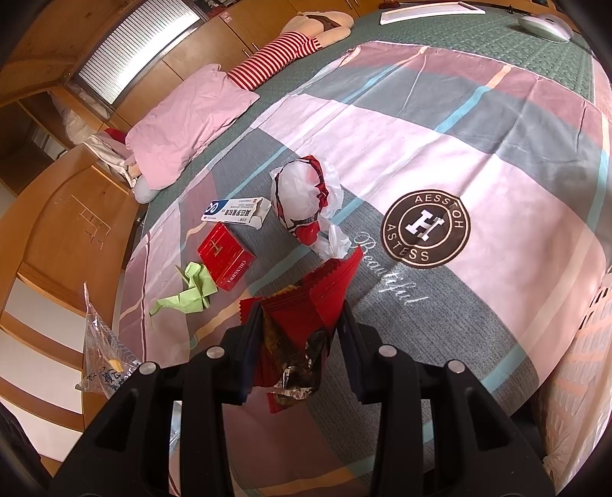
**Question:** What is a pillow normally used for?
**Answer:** It is used to support the head while resting or sleeping.

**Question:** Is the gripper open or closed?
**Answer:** The gripper is partly open, with a red packet between its fingers.

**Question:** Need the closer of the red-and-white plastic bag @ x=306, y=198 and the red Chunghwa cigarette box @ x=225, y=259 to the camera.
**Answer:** The red-and-white plastic bag

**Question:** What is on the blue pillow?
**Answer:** The pillow in view is pink, not blue, and nothing is plainly lying on it.

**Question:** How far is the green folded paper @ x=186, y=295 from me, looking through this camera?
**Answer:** 25.8 cm

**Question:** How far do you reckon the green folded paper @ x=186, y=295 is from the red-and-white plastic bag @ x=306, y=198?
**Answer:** 18.4 cm

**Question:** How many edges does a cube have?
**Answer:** Twelve edges

